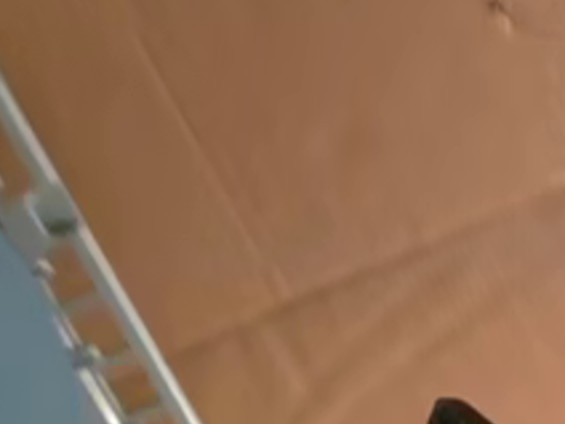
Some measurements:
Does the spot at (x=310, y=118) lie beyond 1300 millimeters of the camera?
No.
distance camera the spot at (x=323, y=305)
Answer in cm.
57.3
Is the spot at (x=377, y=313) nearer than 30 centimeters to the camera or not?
No.
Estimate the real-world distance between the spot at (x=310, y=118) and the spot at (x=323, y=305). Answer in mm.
125
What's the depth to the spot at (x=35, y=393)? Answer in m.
0.358
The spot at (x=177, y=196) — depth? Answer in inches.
21.6
